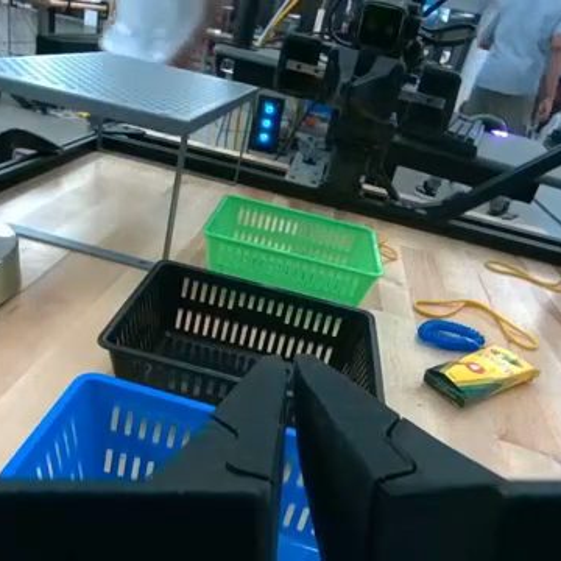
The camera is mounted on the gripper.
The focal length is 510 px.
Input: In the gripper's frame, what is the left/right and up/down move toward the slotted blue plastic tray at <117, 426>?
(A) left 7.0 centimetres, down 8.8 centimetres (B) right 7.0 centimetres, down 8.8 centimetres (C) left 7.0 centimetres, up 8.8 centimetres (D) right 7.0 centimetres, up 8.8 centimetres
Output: A
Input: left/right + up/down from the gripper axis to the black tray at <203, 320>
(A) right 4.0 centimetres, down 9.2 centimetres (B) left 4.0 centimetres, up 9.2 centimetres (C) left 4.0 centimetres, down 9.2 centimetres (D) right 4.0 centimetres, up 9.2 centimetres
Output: C
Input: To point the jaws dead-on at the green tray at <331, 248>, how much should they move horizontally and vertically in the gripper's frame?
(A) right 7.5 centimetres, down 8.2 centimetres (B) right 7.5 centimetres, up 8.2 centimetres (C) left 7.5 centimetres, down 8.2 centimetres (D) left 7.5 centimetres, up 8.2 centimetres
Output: A
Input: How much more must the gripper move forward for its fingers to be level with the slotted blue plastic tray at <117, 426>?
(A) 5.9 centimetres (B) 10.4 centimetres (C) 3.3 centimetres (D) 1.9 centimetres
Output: B
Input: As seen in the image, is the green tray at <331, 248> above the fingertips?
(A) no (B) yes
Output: B
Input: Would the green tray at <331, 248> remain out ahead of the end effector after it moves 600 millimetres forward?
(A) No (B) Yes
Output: A
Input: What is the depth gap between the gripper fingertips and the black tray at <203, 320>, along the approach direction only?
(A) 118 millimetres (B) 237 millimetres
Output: B
